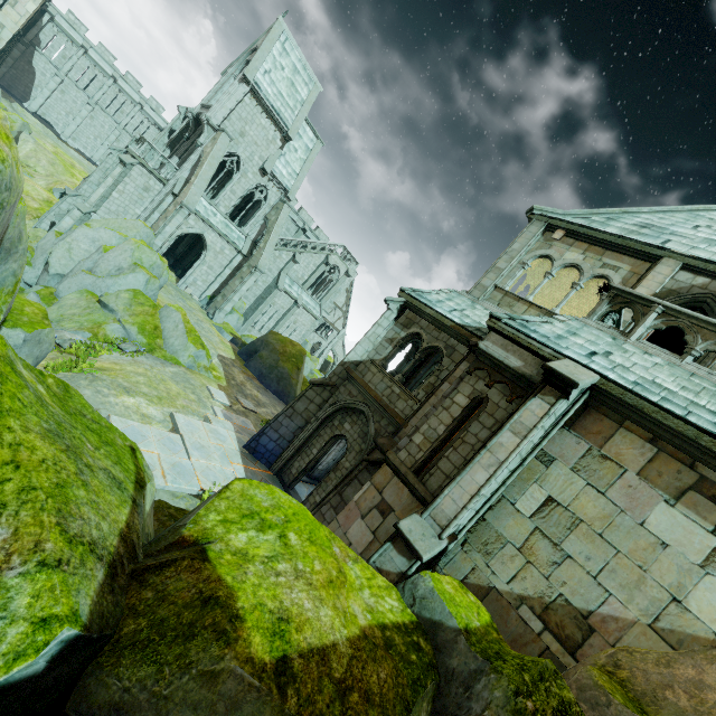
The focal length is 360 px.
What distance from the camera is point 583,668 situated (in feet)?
13.6

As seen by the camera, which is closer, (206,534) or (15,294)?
(206,534)

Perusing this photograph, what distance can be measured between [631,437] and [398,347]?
7.59 meters

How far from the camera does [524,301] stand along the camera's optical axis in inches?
491

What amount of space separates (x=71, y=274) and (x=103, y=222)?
439 centimetres

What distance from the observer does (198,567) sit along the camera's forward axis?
234 cm

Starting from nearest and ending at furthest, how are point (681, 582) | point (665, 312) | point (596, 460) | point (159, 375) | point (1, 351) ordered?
point (1, 351) → point (681, 582) → point (596, 460) → point (665, 312) → point (159, 375)

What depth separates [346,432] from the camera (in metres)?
12.9

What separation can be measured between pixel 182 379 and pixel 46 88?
5501 centimetres

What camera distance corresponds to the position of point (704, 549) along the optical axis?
562cm

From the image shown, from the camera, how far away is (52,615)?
156 cm

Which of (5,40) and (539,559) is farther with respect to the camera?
(5,40)

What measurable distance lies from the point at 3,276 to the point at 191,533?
5376mm

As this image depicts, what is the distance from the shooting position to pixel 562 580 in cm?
632

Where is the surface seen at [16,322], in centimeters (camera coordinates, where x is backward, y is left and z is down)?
(-688, 656, -68)

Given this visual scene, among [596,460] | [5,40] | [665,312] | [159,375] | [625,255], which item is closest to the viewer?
[596,460]

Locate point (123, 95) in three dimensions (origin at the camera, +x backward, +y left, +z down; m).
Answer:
(-49.28, 32.26, -36.11)

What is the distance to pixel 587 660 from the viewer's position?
4531 millimetres

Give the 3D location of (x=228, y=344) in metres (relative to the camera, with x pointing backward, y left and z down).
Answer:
(-26.88, 9.70, -1.05)

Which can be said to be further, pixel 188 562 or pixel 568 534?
pixel 568 534

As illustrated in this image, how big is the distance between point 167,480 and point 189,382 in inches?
283

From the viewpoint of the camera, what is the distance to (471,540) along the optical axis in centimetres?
728

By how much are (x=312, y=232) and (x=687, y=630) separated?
39247 millimetres
